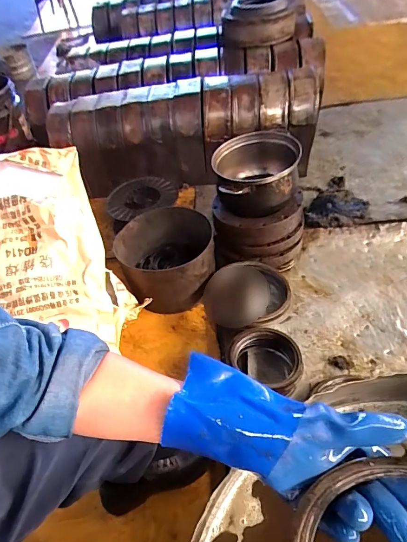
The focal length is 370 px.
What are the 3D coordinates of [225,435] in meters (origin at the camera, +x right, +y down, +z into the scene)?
(0.019, 0.142, 0.297)

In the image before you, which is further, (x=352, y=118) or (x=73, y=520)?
(x=352, y=118)

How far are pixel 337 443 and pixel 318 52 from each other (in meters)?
1.704

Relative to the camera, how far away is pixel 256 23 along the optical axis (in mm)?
1624

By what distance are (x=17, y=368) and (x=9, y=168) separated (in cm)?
83.1

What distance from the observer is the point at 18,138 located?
149.1 centimetres

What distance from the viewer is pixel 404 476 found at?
0.297 m

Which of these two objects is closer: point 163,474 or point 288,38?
point 163,474

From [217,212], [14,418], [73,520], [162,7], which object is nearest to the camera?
[14,418]

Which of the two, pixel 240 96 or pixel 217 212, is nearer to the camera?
pixel 217 212

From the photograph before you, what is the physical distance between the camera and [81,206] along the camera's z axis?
2.897ft

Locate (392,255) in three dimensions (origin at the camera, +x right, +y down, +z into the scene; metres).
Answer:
(0.524, -0.028, 1.093)

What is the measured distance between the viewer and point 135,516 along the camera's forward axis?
25.63 inches

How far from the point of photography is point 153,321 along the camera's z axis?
0.986m

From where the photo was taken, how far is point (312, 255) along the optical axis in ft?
3.573

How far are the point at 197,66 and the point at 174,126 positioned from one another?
1.177ft

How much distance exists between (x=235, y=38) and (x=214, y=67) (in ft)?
0.588

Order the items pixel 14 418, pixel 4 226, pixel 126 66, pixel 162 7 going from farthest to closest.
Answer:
pixel 162 7
pixel 126 66
pixel 4 226
pixel 14 418

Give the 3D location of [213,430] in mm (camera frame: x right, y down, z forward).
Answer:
(9, 140, 300)

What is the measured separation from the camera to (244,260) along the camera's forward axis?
103.5cm

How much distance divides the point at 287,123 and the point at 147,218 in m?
0.604

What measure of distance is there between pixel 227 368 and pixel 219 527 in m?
0.225

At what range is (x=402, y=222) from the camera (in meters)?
1.148
